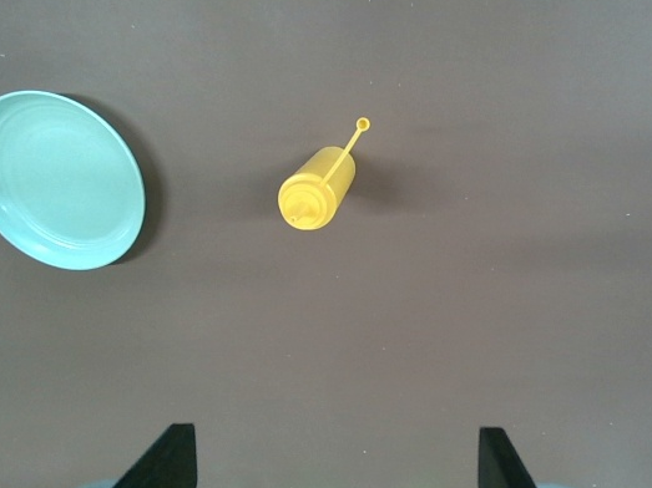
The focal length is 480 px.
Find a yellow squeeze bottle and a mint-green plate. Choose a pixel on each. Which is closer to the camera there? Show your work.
Yellow squeeze bottle: pixel (313, 192), depth ≈ 37.5 cm
Mint-green plate: pixel (55, 176), depth ≈ 54.3 cm
Comparison: 37.5 < 54.3
Closer: yellow squeeze bottle
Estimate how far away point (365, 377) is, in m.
0.617
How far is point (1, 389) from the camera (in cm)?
67.5
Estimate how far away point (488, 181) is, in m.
0.507
